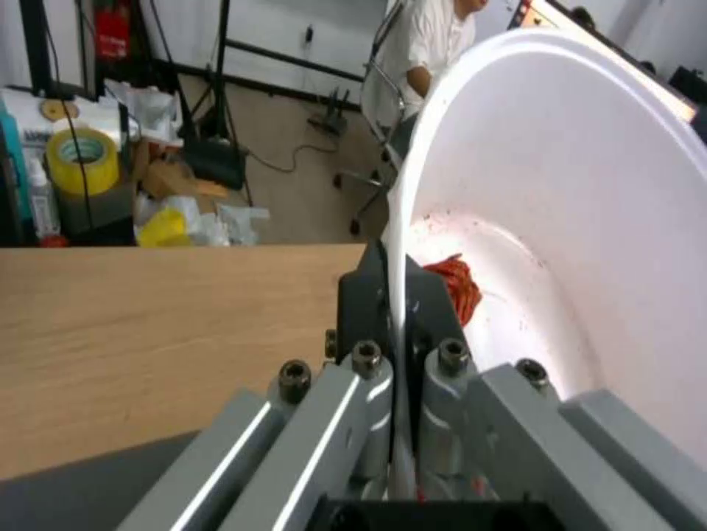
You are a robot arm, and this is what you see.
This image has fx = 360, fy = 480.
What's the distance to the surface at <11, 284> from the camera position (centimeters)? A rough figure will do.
It's roughly 48 centimeters from the lens.
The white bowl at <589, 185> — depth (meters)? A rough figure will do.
That's 0.21 meters.
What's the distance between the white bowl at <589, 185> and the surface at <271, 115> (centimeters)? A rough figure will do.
My estimate is 273 centimeters.
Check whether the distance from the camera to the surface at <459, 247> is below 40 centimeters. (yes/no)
yes
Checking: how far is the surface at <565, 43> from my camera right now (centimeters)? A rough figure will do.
The surface at <565, 43> sits about 18 centimeters away.
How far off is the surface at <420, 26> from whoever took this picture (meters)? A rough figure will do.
Roughly 1.80 meters.
